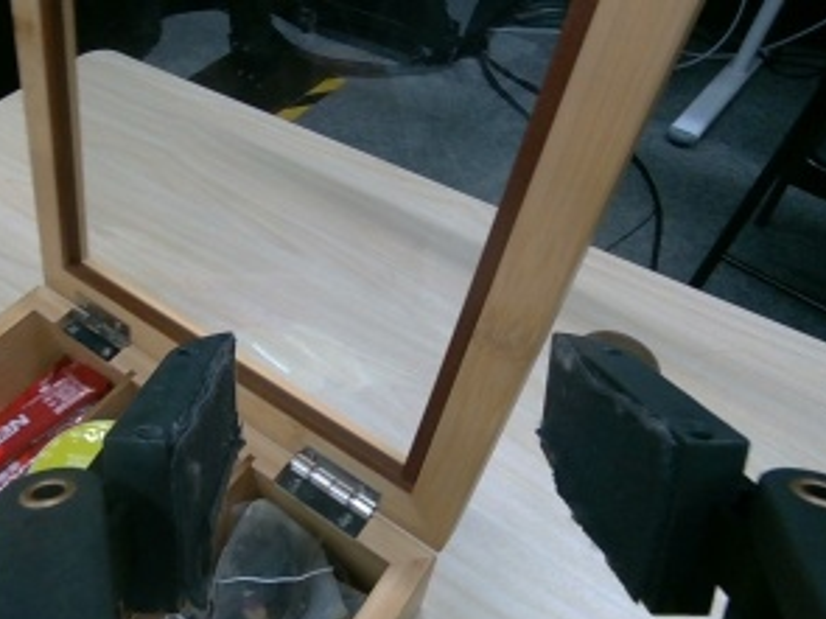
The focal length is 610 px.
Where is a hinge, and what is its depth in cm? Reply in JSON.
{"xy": [312, 477], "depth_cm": 23.6}
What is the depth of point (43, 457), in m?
0.240
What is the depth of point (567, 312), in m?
0.376
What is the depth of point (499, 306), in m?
0.167
